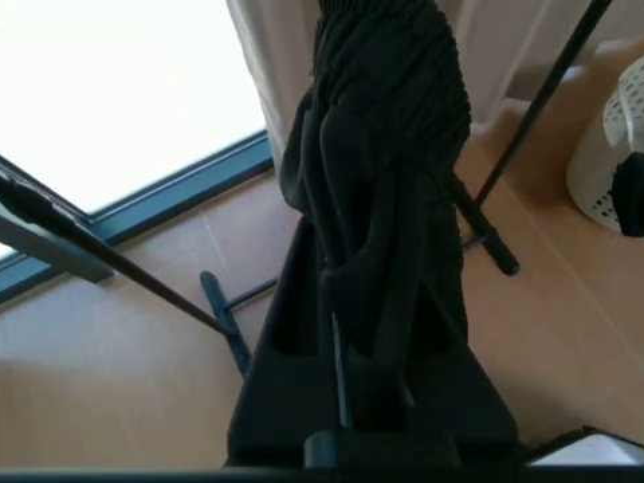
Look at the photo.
Question: How far is point x=16, y=230 from me, looking through this camera? (Unit: mm)
Answer: About 871 mm.

Question: How far apart are point x=609, y=197 and point x=621, y=325 in real space, point to point? (Unit: mm)
Answer: About 331 mm.

Question: which is deeper point x=70, y=117 or point x=621, y=372
Answer: Point x=621, y=372.

Question: How much distance separates the camera from point x=226, y=121? (Unit: mm)
Answer: About 1179 mm.

Question: Any idea how far point x=226, y=121 is from point x=621, y=372? (Unit: mm)
Answer: About 1196 mm.

Question: Can you tell if point x=609, y=197 is closer to the camera than point x=142, y=252?
Answer: Yes.

